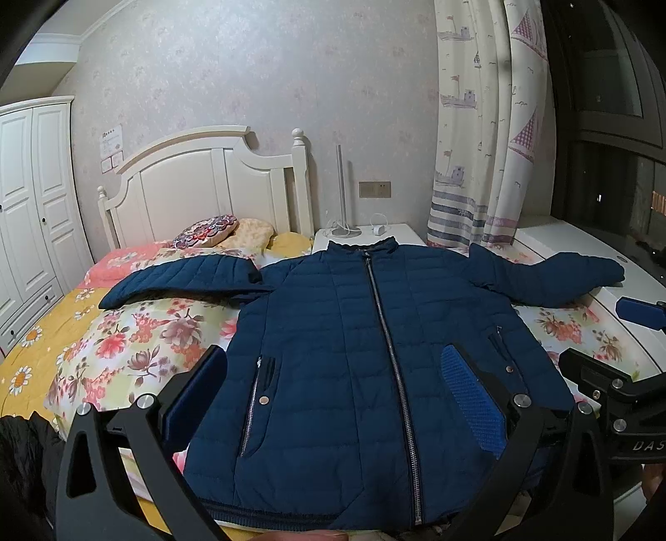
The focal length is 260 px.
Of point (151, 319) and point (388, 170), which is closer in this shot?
point (151, 319)

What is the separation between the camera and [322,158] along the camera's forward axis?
4.203 ft

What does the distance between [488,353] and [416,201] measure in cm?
121.2

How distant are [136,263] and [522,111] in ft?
5.799

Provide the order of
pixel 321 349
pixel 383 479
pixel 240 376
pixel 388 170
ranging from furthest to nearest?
pixel 388 170 → pixel 321 349 → pixel 240 376 → pixel 383 479

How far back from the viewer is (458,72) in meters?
0.799

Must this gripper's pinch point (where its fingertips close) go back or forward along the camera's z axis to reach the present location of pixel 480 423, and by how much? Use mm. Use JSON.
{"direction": "back", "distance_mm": 61}

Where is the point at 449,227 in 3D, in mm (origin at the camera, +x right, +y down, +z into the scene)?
(532, -223, 1100)

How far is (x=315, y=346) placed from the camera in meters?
0.393

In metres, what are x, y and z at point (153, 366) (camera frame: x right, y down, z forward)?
(-0.297, 0.148, 0.327)

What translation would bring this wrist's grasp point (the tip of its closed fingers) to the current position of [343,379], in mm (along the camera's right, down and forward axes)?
(12, 105, 198)

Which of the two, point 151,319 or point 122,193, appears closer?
point 151,319

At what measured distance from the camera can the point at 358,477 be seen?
202mm

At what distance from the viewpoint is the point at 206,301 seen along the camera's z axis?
0.497 meters

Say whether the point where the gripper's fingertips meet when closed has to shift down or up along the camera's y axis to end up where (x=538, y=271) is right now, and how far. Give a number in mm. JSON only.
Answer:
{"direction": "up", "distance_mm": 46}

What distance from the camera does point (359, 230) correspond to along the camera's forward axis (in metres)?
1.359

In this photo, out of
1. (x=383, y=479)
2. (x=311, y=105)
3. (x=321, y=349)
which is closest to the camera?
(x=383, y=479)

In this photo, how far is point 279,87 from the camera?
1083mm

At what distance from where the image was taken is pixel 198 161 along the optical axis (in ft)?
3.967

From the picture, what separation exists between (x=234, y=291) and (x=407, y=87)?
134.0 centimetres

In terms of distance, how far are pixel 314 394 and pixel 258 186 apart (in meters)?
1.242

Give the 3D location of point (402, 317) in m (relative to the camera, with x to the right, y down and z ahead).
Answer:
(0.118, 0.074, 0.438)

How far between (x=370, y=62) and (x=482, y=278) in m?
1.266

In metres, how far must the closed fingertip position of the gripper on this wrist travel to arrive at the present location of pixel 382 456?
0.189

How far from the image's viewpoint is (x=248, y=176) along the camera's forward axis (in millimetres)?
1271

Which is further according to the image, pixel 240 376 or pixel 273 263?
pixel 273 263

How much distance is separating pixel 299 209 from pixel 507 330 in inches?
47.17
